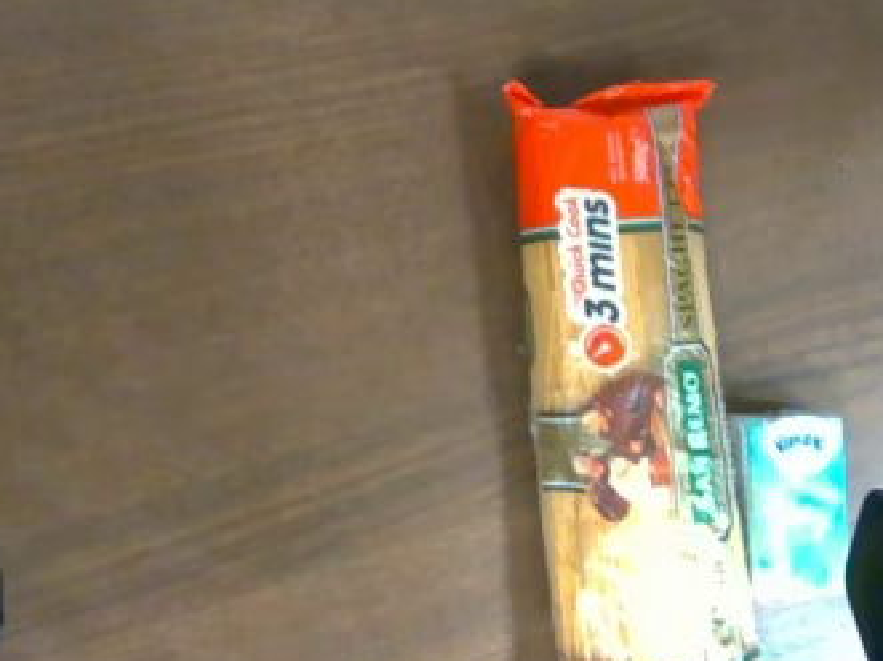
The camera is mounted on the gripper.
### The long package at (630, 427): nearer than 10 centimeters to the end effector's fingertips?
no

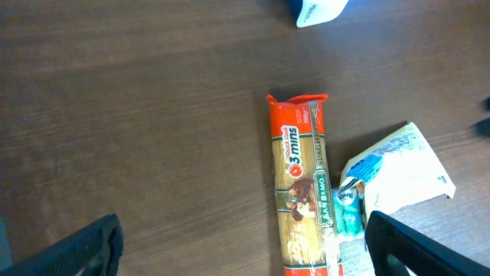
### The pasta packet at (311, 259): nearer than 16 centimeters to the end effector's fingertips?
no

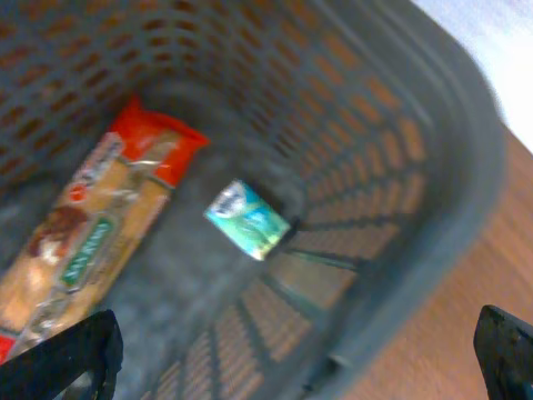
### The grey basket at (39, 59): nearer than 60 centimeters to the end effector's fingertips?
yes

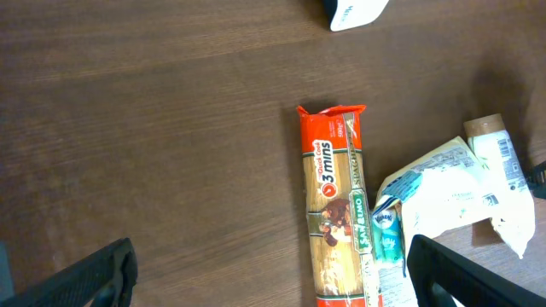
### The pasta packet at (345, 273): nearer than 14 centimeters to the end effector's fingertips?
no

